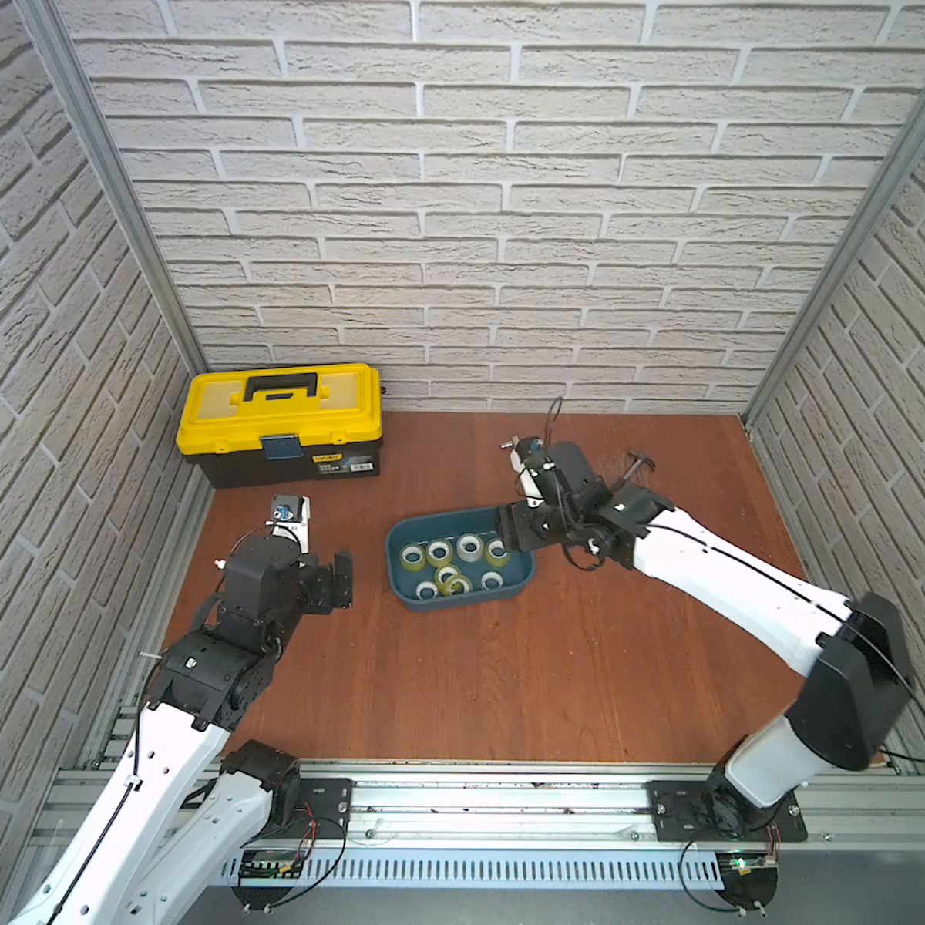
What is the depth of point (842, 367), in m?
0.986
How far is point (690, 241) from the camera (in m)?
0.963
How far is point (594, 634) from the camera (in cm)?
91.9
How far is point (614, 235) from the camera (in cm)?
95.6
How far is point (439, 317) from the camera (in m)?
1.087
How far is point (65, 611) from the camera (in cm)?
78.3
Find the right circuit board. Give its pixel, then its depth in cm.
(746, 876), 72.2 cm
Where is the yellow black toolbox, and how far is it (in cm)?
(247, 425), 98.8 cm
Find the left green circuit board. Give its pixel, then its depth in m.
(252, 864), 0.738 m
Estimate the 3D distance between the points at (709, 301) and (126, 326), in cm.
103.7
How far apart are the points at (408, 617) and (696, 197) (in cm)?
83.2
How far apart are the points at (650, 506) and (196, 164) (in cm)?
84.3
